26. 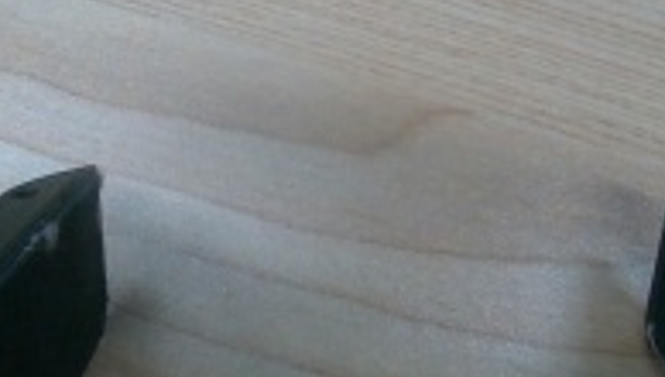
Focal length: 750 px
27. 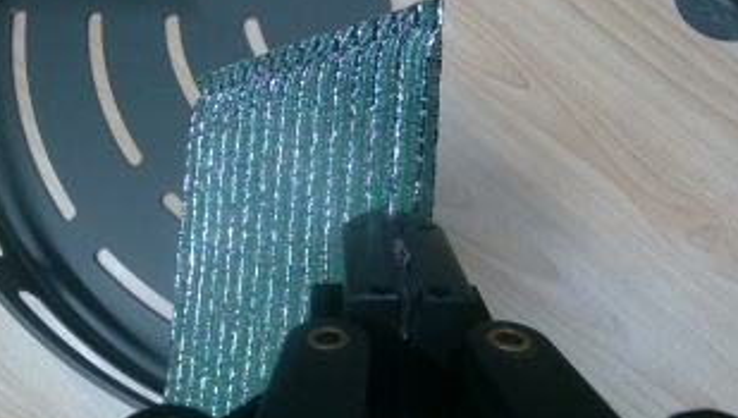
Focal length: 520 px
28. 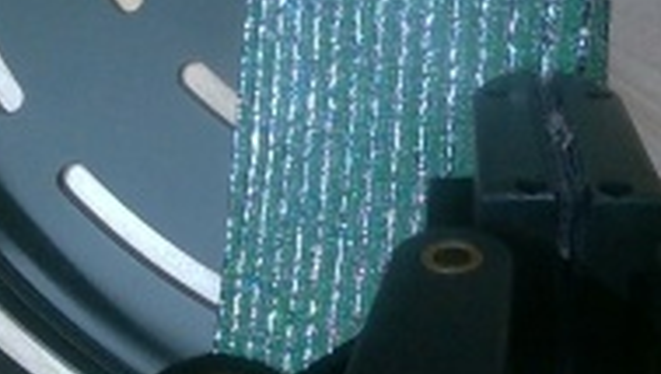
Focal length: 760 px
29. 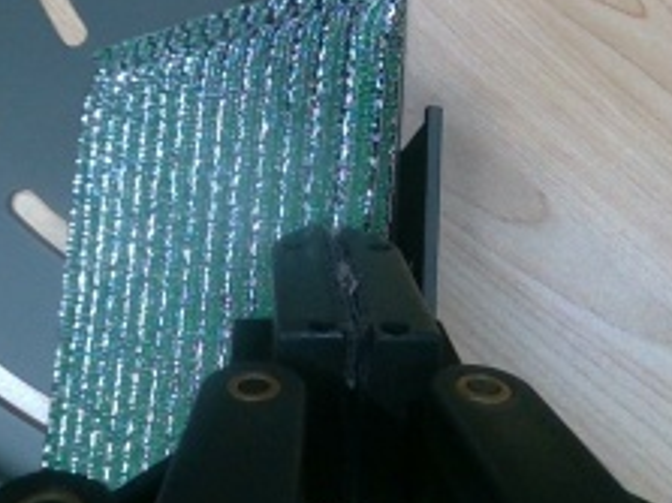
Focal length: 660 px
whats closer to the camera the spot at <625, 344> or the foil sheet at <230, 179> the foil sheet at <230, 179>
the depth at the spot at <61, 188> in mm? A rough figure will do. 170 millimeters
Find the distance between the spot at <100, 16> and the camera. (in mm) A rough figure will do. 176 millimeters
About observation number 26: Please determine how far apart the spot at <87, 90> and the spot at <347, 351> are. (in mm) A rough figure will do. 59 millimeters
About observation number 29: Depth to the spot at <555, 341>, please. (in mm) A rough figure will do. 181 millimeters
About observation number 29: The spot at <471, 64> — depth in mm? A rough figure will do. 186 millimeters
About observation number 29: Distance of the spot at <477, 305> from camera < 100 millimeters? no
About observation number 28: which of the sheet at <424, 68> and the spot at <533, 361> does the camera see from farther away the sheet at <424, 68>
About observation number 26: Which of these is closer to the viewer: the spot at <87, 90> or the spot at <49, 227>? the spot at <49, 227>
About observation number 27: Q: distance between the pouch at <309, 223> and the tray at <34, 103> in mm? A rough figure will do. 194 millimeters
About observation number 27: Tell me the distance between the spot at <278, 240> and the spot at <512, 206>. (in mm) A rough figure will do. 131 millimeters
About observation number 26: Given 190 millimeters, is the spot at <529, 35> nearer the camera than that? yes
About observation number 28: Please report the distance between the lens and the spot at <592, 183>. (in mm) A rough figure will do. 78 millimeters
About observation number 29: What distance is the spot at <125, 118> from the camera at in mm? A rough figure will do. 165 millimeters
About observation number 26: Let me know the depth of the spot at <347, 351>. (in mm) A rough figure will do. 101 millimeters
